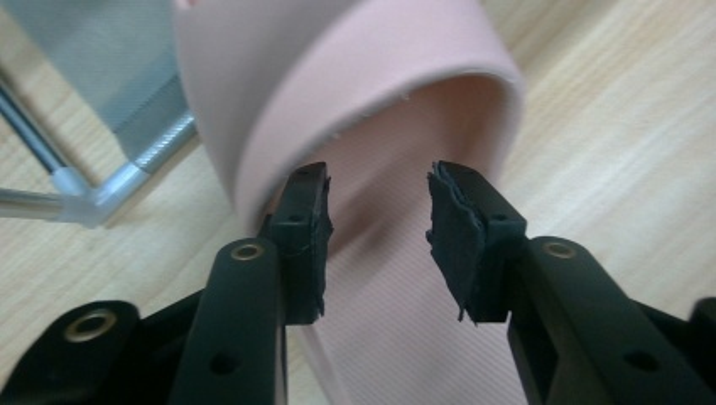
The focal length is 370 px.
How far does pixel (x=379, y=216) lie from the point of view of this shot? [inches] 6.4 inches
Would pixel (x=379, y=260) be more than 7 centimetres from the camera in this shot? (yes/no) yes
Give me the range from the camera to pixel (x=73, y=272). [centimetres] 16.6 centimetres
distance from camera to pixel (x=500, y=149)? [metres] 0.159 metres
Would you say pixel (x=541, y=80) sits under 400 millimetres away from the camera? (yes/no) yes
